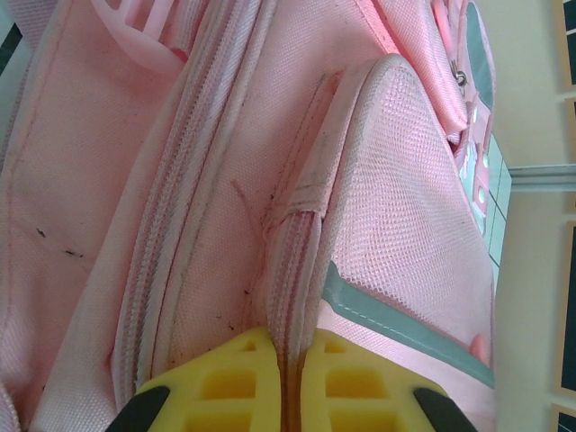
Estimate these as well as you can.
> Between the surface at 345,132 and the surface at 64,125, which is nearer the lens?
surface at 345,132
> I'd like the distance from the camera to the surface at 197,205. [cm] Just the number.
9.4
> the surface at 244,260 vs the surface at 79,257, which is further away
surface at 79,257
